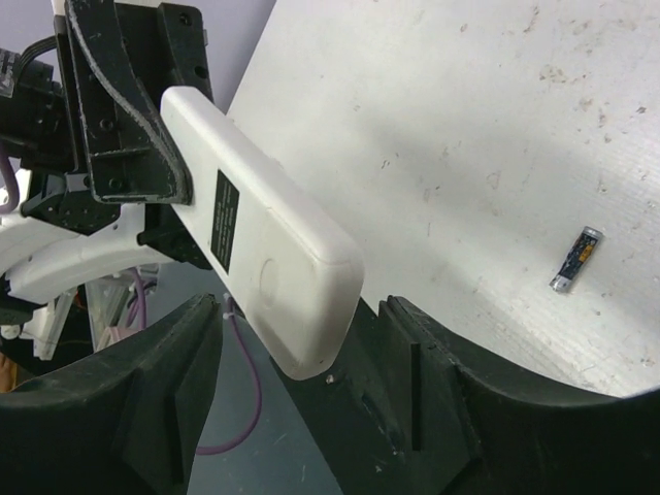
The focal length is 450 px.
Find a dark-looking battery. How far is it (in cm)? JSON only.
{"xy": [589, 239], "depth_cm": 26.5}
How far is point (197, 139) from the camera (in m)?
0.170
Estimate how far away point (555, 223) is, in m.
0.288
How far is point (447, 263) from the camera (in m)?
0.347
